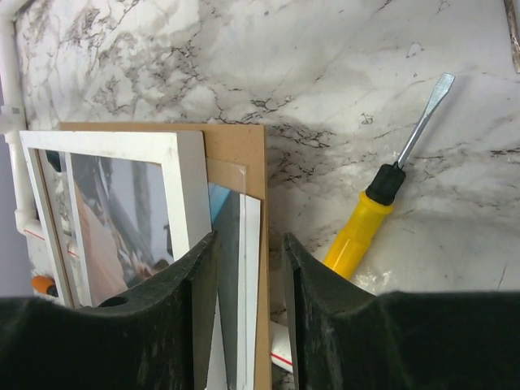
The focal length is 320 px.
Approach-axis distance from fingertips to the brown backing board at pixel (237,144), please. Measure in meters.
Approx. 0.064 m.
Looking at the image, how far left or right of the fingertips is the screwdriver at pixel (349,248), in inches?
2.2 in to the right or so.
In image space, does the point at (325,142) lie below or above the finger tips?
The point at (325,142) appears above the finger tips in the picture.
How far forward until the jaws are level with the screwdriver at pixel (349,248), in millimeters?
Something like 12 mm.
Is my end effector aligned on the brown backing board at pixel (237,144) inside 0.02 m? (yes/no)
Yes
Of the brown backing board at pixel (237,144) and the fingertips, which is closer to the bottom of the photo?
The fingertips are nearer the bottom of the photo than the brown backing board at pixel (237,144).
